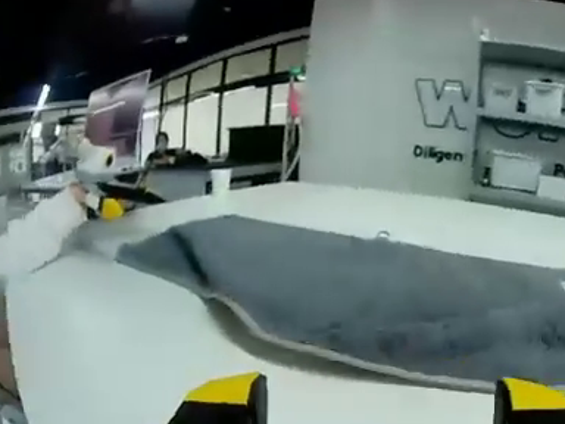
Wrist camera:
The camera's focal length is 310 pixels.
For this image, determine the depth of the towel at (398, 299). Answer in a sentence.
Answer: The towel at (398, 299) lies at roughly 29.5 cm from the camera.
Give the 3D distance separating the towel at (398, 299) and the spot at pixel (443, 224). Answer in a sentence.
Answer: The real-world distance between the towel at (398, 299) and the spot at pixel (443, 224) is approximately 43.9 cm.
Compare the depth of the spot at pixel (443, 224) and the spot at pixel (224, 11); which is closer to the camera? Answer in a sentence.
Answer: Out of the spot at pixel (443, 224) and the spot at pixel (224, 11), closest to the camera is the spot at pixel (443, 224).
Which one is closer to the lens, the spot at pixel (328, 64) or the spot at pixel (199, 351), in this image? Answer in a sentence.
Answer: From the camera's viewpoint, the closer of the spot at pixel (328, 64) and the spot at pixel (199, 351) is the spot at pixel (199, 351).
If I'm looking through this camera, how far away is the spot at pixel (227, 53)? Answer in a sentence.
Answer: The photo places the spot at pixel (227, 53) at a depth of 463.5 cm.
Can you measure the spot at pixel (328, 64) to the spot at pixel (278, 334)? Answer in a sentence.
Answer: Taking depth into account, the spot at pixel (328, 64) and the spot at pixel (278, 334) are 316.1 cm apart.
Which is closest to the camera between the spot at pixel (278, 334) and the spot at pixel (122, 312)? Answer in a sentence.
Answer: Depth-wise, of the spot at pixel (278, 334) and the spot at pixel (122, 312), the nearer is the spot at pixel (278, 334).
